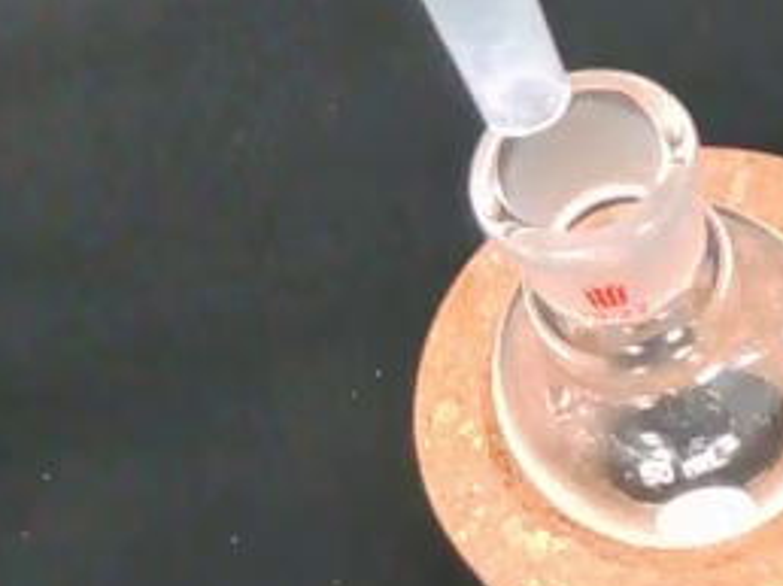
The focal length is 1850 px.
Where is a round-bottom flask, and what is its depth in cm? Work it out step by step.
Pixel: (654, 368)
Endpoints: (505, 437), (757, 221)
Span in the image = sqrt((757 - 505)^2 + (437 - 221)^2) = 332 px
True span ≈ 4.6 cm
Distance from the camera = focal length * true span / span in the image = 1850 * 4.6 / 332 = 25.6 cm
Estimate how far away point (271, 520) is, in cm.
30.9
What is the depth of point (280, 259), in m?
0.331
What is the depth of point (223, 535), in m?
0.311
